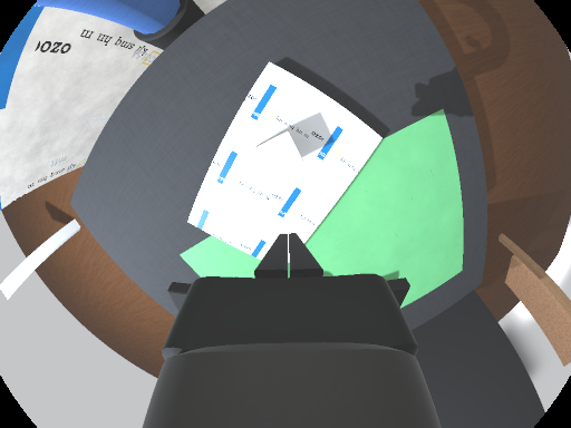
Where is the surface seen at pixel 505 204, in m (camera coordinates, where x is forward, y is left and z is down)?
(0.934, -1.751, -0.075)

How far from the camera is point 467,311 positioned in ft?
1.412

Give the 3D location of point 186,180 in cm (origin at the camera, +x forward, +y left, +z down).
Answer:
(26.2, 13.9, -4.8)

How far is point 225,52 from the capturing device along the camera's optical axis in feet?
0.617

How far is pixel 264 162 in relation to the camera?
19.5 cm

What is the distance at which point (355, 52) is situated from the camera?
187 millimetres

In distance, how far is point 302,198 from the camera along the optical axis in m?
0.252

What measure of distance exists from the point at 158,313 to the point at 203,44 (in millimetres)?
1938

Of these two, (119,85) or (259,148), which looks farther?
(119,85)

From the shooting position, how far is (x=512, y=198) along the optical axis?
2.988 ft

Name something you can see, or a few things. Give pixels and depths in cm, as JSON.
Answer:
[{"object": "book", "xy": [297, 195], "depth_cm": 25.0}]

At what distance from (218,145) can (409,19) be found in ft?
1.086

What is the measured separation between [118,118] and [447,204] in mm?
554

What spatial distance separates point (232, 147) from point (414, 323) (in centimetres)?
61.0

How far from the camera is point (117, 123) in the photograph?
217mm

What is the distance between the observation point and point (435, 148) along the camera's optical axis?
235 mm

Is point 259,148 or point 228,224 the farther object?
point 228,224
